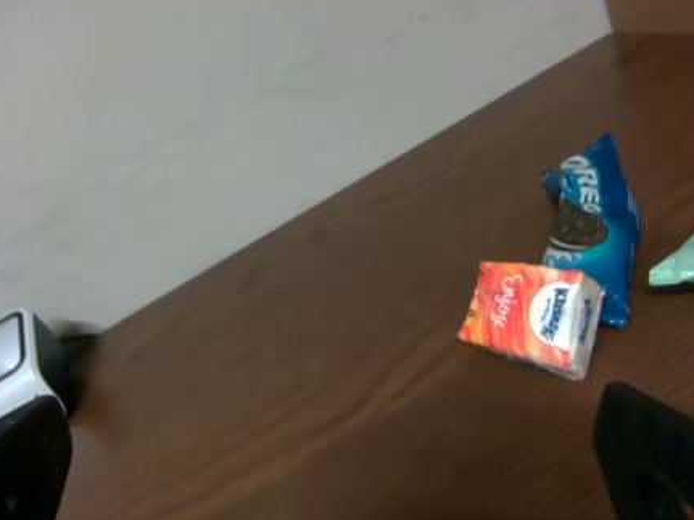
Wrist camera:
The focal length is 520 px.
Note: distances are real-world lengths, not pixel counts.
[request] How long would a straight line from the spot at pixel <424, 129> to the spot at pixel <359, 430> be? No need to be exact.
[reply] 42cm
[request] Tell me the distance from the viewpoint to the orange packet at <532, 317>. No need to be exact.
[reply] 29cm
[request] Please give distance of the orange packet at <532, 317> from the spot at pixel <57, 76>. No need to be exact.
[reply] 49cm
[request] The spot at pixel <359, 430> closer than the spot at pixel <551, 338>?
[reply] no
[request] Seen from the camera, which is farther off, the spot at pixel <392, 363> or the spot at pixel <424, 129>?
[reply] the spot at pixel <424, 129>
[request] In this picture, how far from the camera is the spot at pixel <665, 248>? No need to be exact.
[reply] 34cm
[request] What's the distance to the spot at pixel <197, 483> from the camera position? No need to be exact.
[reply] 35cm
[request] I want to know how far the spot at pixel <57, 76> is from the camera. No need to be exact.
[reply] 50cm
